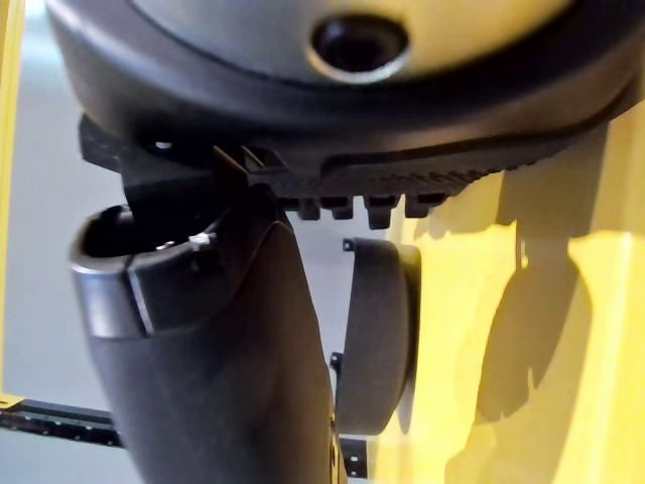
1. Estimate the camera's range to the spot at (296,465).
Estimated at 7 cm.
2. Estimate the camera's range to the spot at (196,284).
Estimated at 5 cm.
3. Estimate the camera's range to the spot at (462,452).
Estimated at 10 cm.
